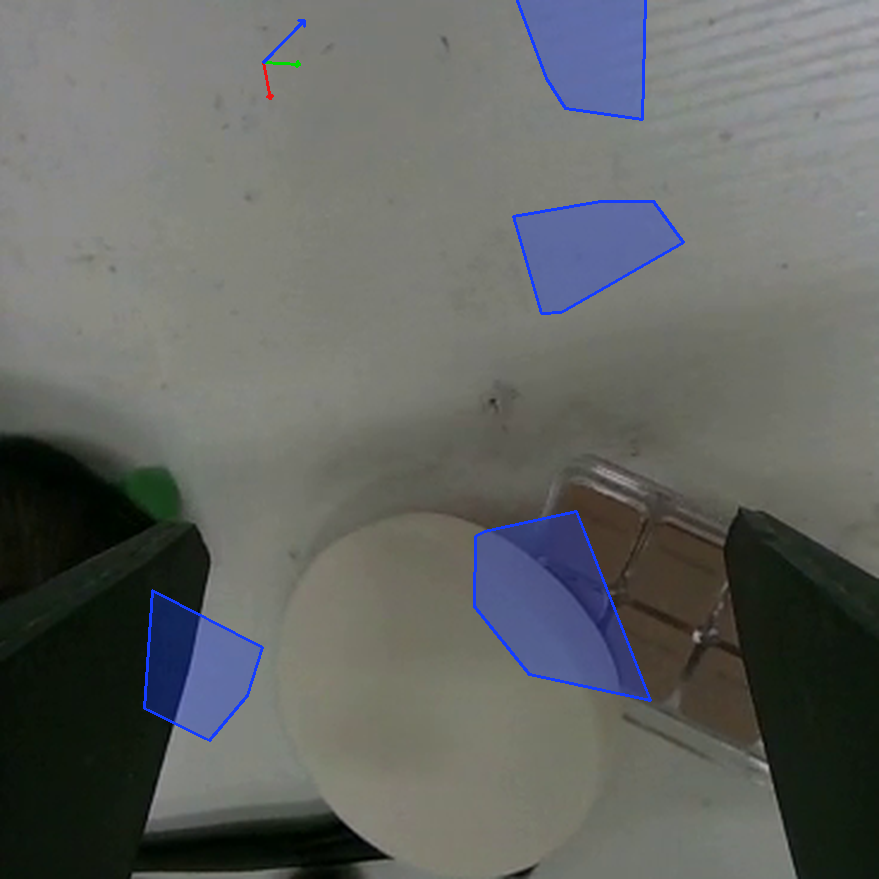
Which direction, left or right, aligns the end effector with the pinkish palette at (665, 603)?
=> right
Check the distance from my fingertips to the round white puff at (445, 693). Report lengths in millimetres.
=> around 82 mm
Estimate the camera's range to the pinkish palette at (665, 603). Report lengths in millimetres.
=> around 206 mm
